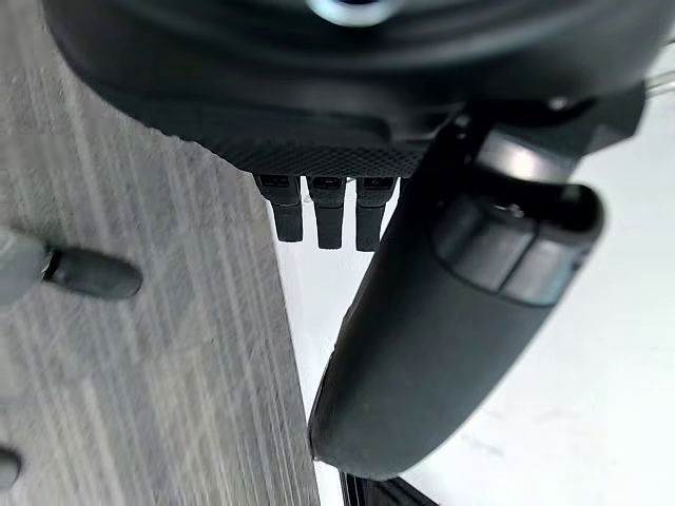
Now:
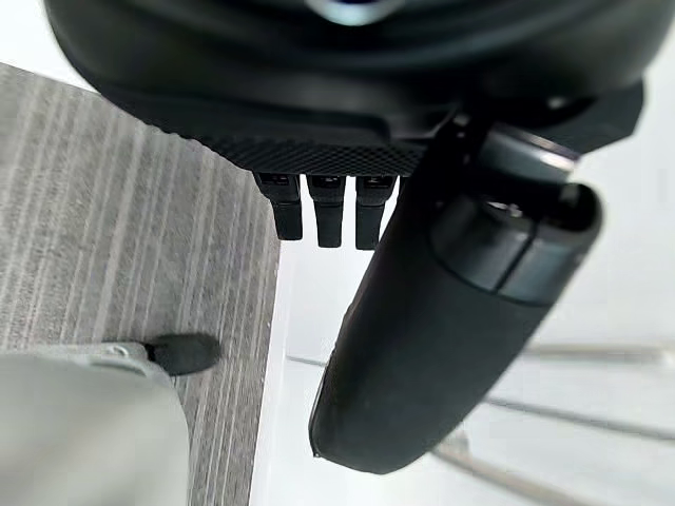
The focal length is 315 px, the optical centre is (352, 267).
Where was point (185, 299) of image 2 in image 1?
[172, 171]
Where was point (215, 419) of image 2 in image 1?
[241, 277]
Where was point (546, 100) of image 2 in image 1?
on the gripper
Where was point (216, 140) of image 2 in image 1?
on the gripper
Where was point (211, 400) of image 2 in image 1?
[232, 262]
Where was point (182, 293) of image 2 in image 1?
[168, 164]
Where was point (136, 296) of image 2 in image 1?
[122, 173]
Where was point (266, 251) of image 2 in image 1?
hidden
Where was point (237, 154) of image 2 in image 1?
on the gripper
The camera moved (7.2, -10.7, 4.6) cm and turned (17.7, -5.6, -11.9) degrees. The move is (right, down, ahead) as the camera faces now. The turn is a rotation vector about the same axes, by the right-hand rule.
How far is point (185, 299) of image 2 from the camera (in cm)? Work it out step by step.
Same point in image 1: (172, 171)
Lens distortion: small
Corrected for the turn = (172, 171) rotated by (-17.7, 5.6, 11.9) degrees = (231, 244)
Parallax in y = 244 - 299 = -55 px
Pixels from centre = 244 - 267 = -23 px
Depth = (focal length * move down - pixels from centre * move ahead) / parallax = (315 * (-10.7) - (-23) * 4.6) / (-55) = (-3370.5 - (-105.8)) / (-55) = -3264.7 / (-55) = 59.4 cm
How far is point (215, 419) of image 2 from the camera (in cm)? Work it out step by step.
Same point in image 1: (241, 277)
Lens distortion: small
Corrected for the turn = (241, 277) rotated by (-17.7, 5.6, 11.9) degrees = (260, 355)
Parallax in y = 355 - 419 = -64 px
Pixels from centre = 355 - 267 = 88 px
Depth = (focal length * move down - pixels from centre * move ahead) / parallax = (315 * (-10.7) - 88 * 4.6) / (-64) = (-3370.5 - 404.8) / (-64) = -3775.3 / (-64) = 59.0 cm
